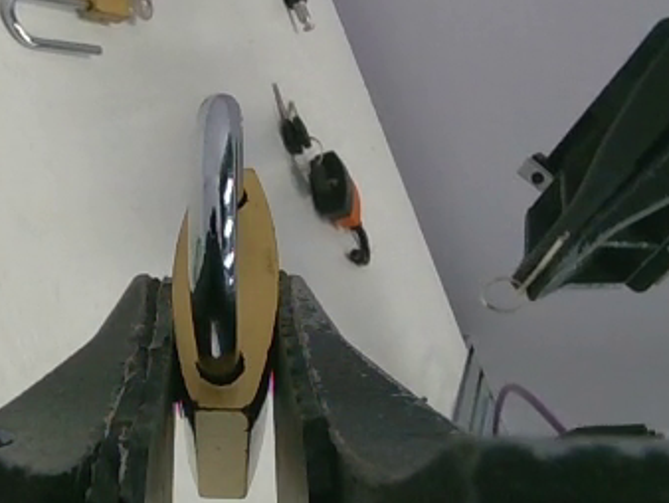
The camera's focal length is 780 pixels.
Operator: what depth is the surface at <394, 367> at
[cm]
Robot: 59.0 cm
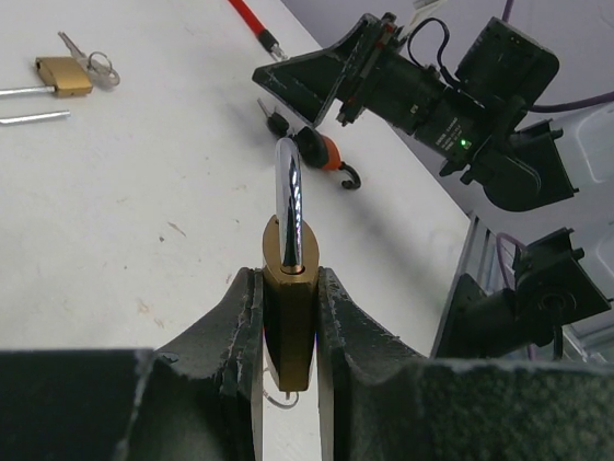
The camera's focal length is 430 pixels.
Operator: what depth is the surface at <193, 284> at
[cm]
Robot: 28.4 cm
